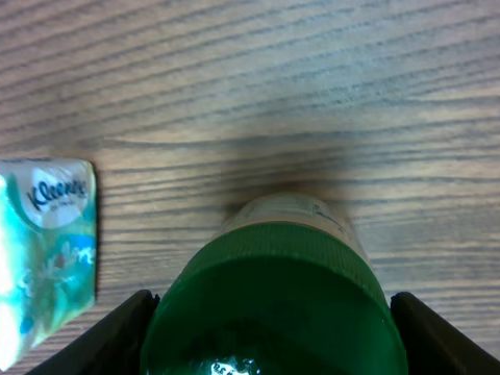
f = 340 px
Does sliding the green-lidded jar at (272, 308) across to the teal packet at (24, 199) bring it closer to the camera or take it farther from the camera? farther
When the green-lidded jar at (272, 308) is moved to the teal packet at (24, 199), is the motion up or down in the image? up
In the camera image, which side of the hand is the teal packet at (24, 199) on: right or left? left
Seen from the wrist camera, is moving the green-lidded jar at (272, 308) toward the teal packet at (24, 199) a move to the right or to the left? left
